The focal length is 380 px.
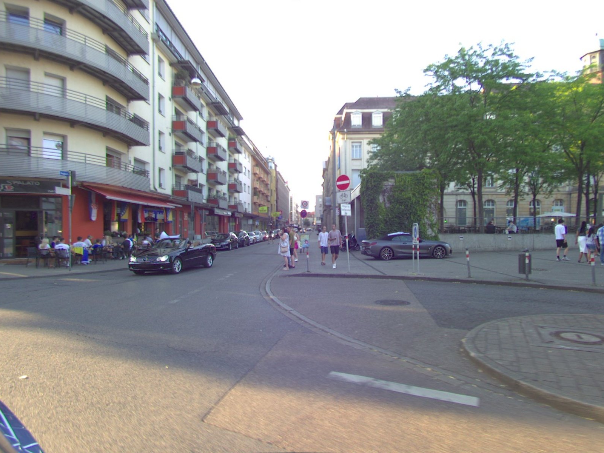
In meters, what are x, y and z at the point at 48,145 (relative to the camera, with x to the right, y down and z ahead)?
(-12.62, -3.92, 18.62)

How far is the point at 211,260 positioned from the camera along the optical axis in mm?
16728

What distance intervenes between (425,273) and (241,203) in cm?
5071

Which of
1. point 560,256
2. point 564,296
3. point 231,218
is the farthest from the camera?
point 231,218

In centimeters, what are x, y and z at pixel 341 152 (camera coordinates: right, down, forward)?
(656, -1185, 6214)

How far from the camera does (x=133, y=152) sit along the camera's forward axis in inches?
957

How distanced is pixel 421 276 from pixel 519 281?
9.20ft

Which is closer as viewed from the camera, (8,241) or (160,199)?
(8,241)

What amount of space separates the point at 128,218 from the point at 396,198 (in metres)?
16.9

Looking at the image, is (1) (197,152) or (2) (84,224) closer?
(2) (84,224)

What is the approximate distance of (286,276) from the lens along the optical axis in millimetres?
13682

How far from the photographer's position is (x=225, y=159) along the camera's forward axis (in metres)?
44.5

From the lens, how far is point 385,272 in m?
14.0

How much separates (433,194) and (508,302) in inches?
612

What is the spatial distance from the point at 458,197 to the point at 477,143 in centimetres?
3787

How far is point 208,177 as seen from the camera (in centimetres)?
4106

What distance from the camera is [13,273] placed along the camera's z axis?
14.2 m

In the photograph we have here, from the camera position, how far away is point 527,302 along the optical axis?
827cm

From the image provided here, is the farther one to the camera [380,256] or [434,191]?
[434,191]

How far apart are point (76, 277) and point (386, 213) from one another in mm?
16654

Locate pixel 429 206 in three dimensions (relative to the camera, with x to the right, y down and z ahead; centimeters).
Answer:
(778, -121, 2311)

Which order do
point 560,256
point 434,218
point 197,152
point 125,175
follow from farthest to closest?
1. point 197,152
2. point 434,218
3. point 125,175
4. point 560,256

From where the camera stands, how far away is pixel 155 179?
2764cm
